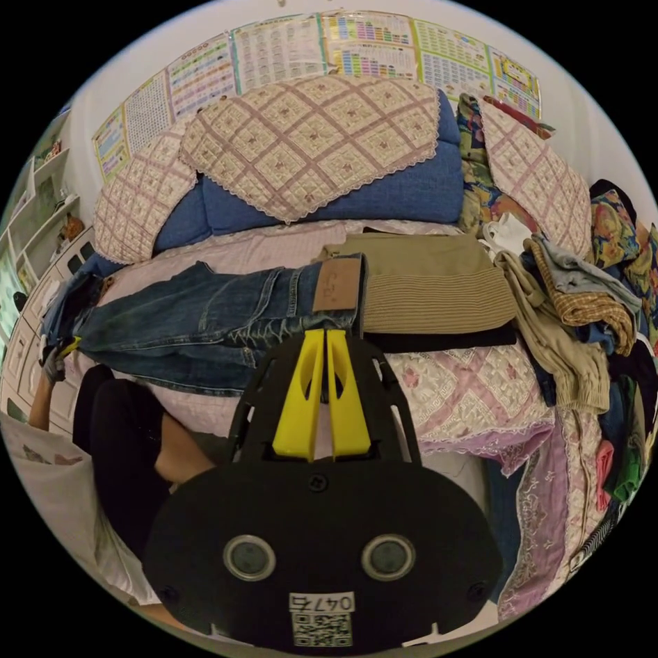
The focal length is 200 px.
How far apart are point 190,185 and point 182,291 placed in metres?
0.76

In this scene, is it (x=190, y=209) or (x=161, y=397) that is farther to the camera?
(x=190, y=209)

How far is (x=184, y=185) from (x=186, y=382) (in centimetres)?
116.2

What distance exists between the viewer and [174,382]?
446mm

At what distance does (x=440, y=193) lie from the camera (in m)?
0.75

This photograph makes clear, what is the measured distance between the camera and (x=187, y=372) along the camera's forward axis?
45.7cm

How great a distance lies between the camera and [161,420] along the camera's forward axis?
440 millimetres

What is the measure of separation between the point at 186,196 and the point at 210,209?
0.21m

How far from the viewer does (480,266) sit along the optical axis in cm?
46.8

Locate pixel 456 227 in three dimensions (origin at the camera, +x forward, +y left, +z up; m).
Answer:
(0.883, -0.720, 0.576)

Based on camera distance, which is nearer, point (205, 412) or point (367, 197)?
point (205, 412)

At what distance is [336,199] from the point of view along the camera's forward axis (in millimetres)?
798

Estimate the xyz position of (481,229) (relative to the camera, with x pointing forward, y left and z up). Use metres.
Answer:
(0.768, -0.803, 0.524)

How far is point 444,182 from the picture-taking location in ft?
2.33

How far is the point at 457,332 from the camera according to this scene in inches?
16.87

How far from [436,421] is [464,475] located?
879 millimetres

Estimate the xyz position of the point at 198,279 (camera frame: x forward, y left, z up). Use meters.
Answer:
(0.672, 0.523, 0.198)

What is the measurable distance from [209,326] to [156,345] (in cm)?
24.6

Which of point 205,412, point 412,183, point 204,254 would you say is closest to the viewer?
point 205,412

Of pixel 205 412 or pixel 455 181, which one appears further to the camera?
pixel 455 181

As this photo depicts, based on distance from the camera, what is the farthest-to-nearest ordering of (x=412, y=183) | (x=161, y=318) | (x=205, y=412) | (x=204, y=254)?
(x=204, y=254), (x=412, y=183), (x=161, y=318), (x=205, y=412)

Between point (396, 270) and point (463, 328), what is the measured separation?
236 millimetres

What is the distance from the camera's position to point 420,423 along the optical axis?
40.5 cm
